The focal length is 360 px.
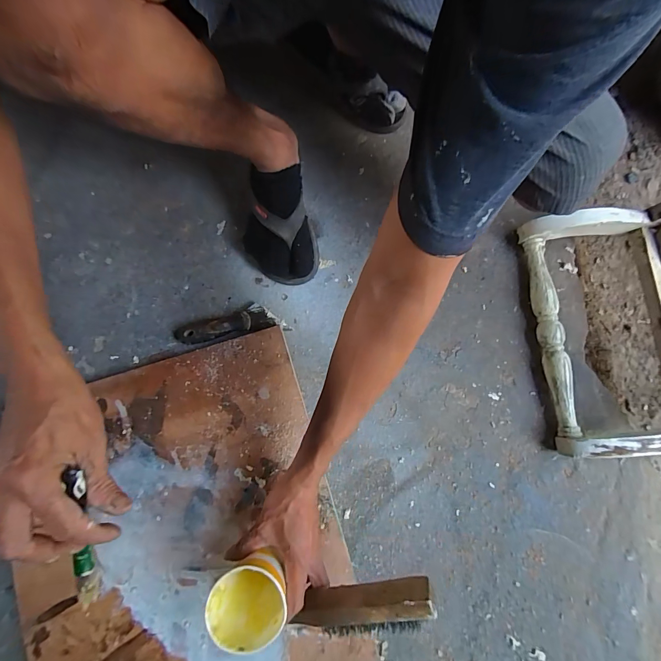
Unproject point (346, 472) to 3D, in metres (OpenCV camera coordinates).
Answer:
(0.023, 0.210, 0.528)

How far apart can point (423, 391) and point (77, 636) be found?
57.5cm

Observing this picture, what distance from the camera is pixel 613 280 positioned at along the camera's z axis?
688mm

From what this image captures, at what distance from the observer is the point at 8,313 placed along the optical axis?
270mm

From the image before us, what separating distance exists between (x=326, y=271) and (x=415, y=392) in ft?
0.791

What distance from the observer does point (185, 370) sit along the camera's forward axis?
1.745 ft

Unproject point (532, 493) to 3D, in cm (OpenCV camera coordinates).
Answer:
(30.2, 24.4, 53.2)

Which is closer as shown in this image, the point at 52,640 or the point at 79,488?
the point at 79,488

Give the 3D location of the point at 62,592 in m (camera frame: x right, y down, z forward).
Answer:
(-0.350, 0.341, 0.463)

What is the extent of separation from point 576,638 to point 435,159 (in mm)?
665

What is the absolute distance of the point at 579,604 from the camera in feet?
1.662

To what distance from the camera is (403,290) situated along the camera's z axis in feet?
0.945

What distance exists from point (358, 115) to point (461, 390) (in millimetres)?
501

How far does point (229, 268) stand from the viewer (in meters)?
0.589

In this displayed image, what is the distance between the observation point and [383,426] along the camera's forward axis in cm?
54.2

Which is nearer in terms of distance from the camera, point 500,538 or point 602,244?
point 500,538

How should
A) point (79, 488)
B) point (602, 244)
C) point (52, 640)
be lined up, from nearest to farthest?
point (79, 488) → point (52, 640) → point (602, 244)

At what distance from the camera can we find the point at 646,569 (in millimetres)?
531

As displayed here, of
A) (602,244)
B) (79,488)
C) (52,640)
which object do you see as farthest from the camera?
(602,244)

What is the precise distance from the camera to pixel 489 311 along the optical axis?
1.913 ft

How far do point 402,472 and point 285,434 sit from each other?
0.607 feet

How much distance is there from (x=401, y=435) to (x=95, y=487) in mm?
393

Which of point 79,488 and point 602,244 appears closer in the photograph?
point 79,488
